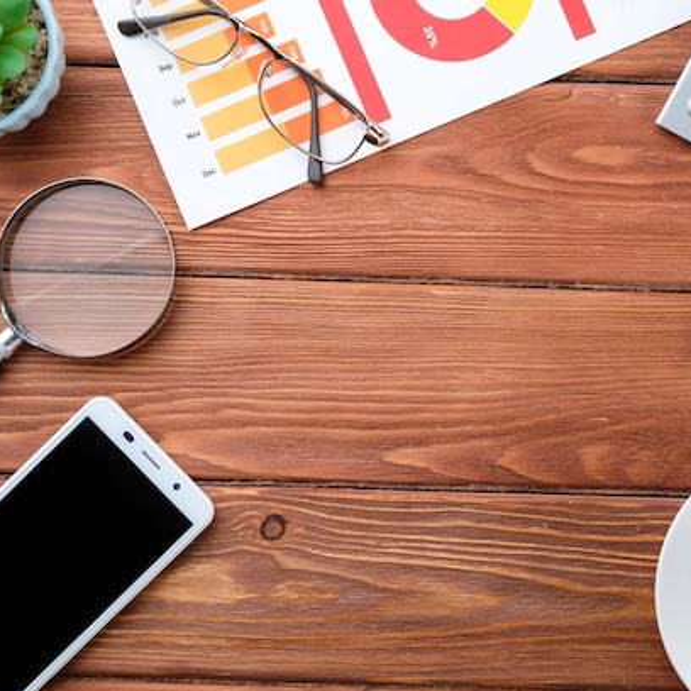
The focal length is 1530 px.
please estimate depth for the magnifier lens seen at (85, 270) 66.1 cm
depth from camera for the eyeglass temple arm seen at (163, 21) 65.7 cm
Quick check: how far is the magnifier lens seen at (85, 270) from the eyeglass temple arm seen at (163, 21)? 11.2 cm
